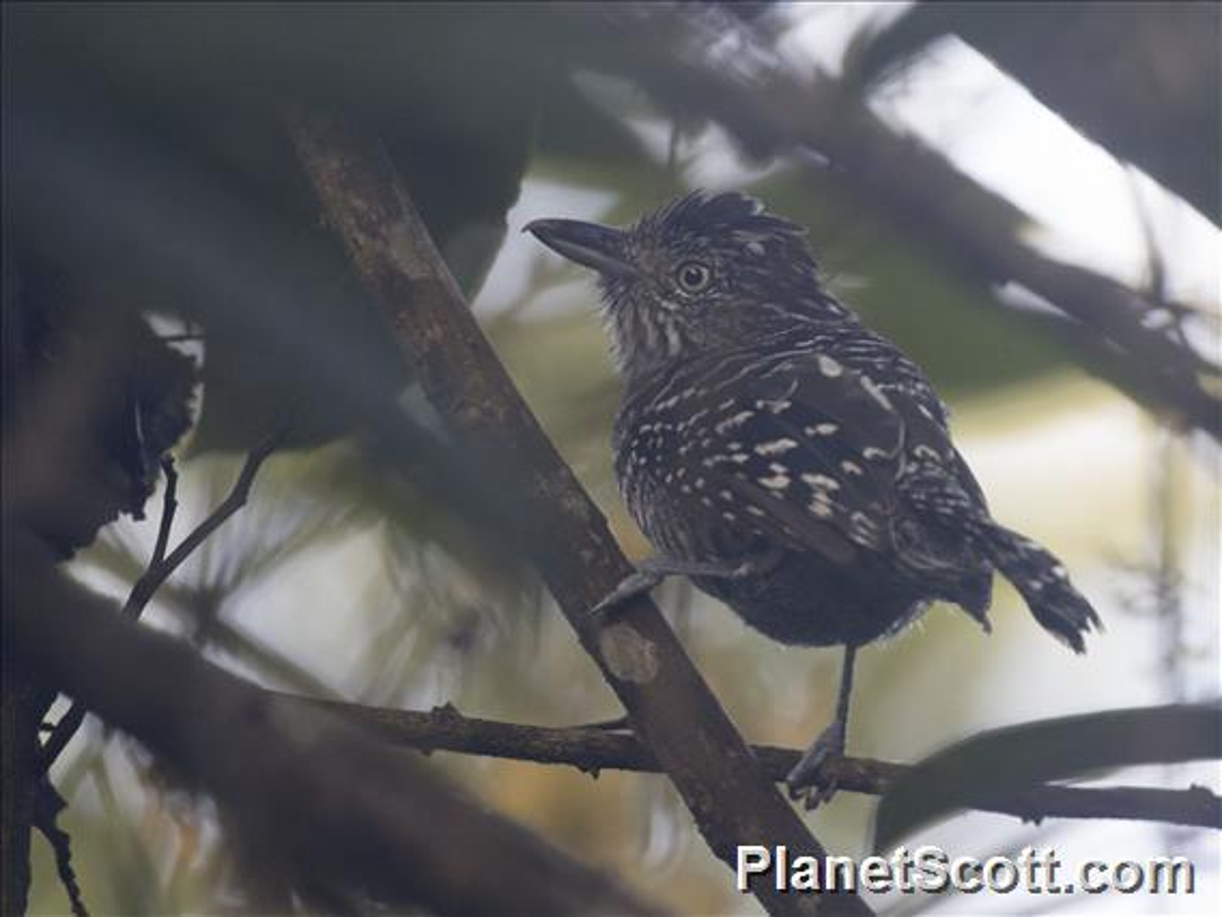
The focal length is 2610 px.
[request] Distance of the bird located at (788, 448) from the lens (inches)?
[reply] Around 21.7 in.
